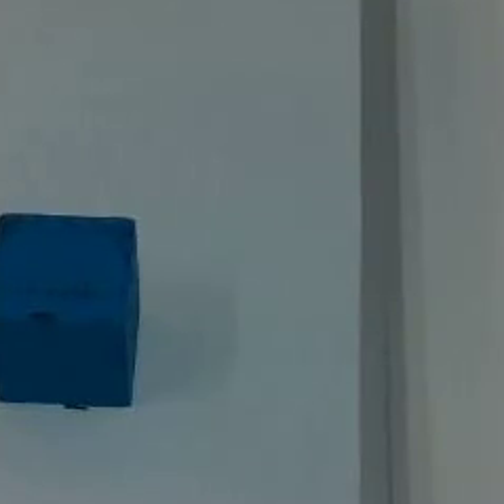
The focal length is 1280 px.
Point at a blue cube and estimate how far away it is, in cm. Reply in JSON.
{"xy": [62, 287], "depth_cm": 43.2}
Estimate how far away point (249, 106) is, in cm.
57.2
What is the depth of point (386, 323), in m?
0.491
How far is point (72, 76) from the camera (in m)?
0.587
